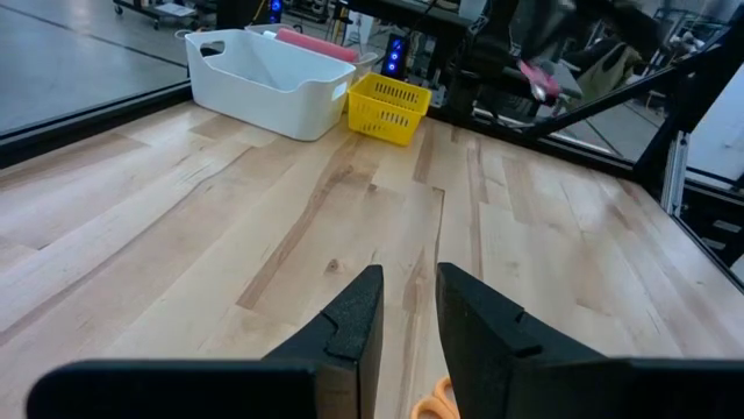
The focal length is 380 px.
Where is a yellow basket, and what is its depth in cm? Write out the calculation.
Pixel: (388, 123)
Opposite edges: (349, 97), (420, 119)
Size in pixels = sqrt((420 - 349)^2 + (119 - 97)^2) = 74 px
Real size: about 10.3 cm
Depth = focal length * real size / size in pixels = 380 * 10.3 / 74 = 52.9 cm
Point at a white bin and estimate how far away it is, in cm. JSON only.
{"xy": [270, 73], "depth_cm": 58.1}
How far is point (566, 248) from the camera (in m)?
0.42
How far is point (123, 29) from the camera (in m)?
3.40
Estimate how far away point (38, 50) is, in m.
2.58
